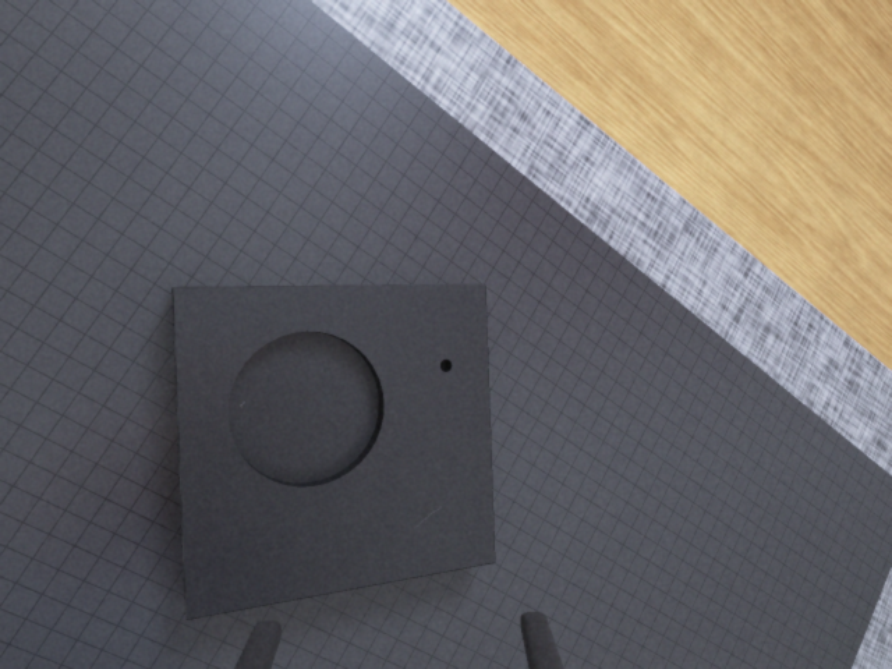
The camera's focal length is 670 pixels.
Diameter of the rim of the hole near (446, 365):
0.2 inches
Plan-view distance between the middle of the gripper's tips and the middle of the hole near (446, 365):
2.7 inches
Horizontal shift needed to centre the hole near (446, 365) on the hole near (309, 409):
1.9 inches
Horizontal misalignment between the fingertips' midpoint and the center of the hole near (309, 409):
1.8 inches
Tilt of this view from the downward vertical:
22 deg
